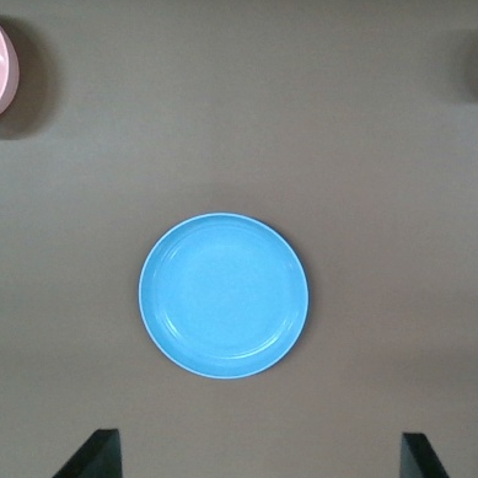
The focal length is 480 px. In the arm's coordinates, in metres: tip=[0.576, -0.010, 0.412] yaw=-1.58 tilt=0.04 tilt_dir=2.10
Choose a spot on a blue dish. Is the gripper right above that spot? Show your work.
Blue dish: pixel (223, 296)
Spot straight below the gripper: (294, 276)
Error right in the picture ≈ -0.086 m
Error up in the picture ≈ -0.025 m
Picture right, in the arm's axes = (cos(yaw), sin(yaw)) = (cos(-1.58), sin(-1.58)) = (-0.009, -1.000)
Picture up, in the arm's axes = (-sin(yaw), cos(yaw)) = (1.000, -0.009)
Move = error right × picture right + error up × picture up = -0.086 × (-0.009, -1.000) + (-0.025) × (1.000, -0.009) = (-0.024, 0.086) m
Target = tip + move = (0.576, -0.010) + (-0.024, 0.086) = (0.552, 0.076) m
Distance to move = √((-0.024)² + 0.086²) = 0.089 m
Lined up (within 0.02 m)? 0.089 ≥ 0.02, so no
